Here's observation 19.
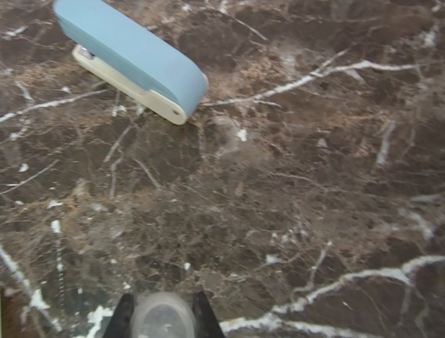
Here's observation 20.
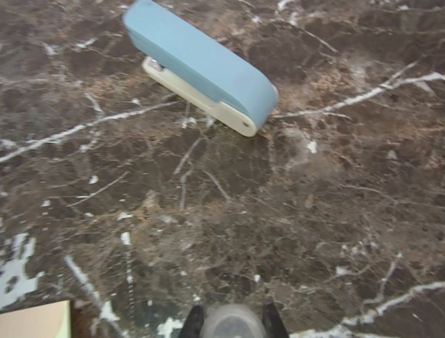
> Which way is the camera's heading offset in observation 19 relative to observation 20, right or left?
Right.
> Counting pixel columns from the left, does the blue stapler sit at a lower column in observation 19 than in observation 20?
Yes.
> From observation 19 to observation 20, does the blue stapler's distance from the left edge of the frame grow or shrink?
Grow.
